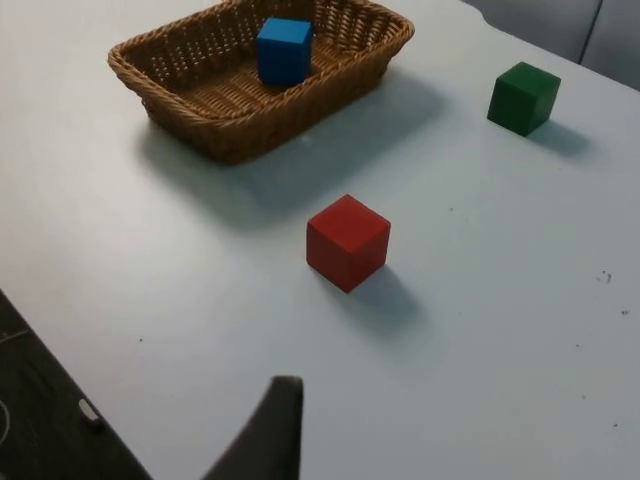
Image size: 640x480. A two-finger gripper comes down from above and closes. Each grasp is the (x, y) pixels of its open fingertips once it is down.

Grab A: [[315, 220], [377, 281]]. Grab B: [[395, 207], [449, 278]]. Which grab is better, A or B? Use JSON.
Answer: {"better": "A", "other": "misses"}

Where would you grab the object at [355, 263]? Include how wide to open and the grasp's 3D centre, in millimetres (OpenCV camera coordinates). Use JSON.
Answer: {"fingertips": [[293, 250], [400, 254]], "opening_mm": 89, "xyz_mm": [23, -4, 504]}

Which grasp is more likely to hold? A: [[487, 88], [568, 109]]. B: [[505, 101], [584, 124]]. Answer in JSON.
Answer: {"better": "A", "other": "finger_hits_object"}

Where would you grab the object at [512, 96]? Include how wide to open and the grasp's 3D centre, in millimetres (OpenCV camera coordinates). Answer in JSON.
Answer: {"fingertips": [[483, 103], [559, 112]], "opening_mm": 80, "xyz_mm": [216, -160, 656]}

